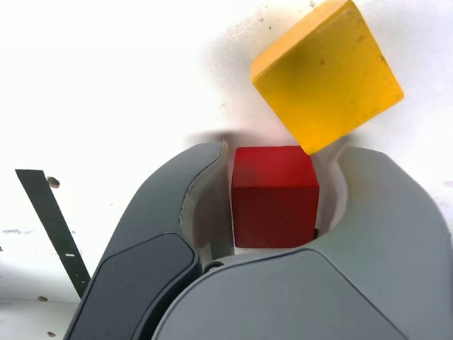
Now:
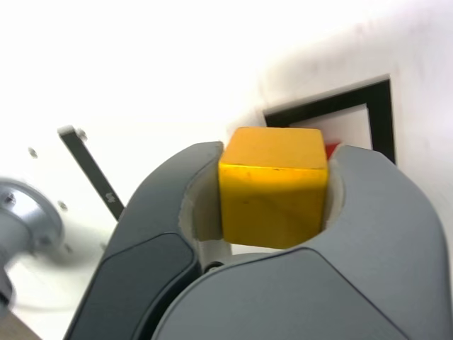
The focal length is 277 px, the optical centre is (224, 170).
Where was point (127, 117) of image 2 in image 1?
[127, 182]
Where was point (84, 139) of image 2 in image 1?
[53, 186]
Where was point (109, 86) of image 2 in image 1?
[114, 141]
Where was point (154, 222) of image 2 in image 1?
on the gripper
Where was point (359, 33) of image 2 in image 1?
[445, 186]
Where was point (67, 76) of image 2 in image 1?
[54, 110]
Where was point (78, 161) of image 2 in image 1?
[36, 207]
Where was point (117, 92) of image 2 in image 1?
[124, 151]
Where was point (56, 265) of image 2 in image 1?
out of view
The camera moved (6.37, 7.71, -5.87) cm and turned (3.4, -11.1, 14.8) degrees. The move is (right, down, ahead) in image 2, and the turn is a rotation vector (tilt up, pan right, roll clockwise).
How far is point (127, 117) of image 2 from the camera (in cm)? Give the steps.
Match in image 1: (127, 182)
Lens distortion: small
Without the rotation = (127, 182) rotated by (-3.4, 11.1, -14.8) degrees = (191, 214)
Shift in y = 214 - 117 = 97 px
Pixels from centre = 214 - 170 = 44 px
Depth = (focal length * move down - pixels from centre * move ahead) / shift = (277 * 7.71 - 44 * (-5.87)) / 97 = (2135.67 - (-258.28)) / 97 = 2393.95 / 97 = 24.7 cm
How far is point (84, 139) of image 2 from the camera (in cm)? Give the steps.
Match in image 1: (53, 186)
Lens distortion: small
Without the rotation = (53, 186) rotated by (-3.4, 11.1, -14.8) degrees = (129, 234)
Shift in y = 234 - 139 = 95 px
Pixels from centre = 234 - 170 = 64 px
Depth = (focal length * move down - pixels from centre * move ahead) / shift = (277 * 7.71 - 64 * (-5.87)) / 95 = (2135.67 - (-375.68)) / 95 = 2511.35 / 95 = 26.4 cm
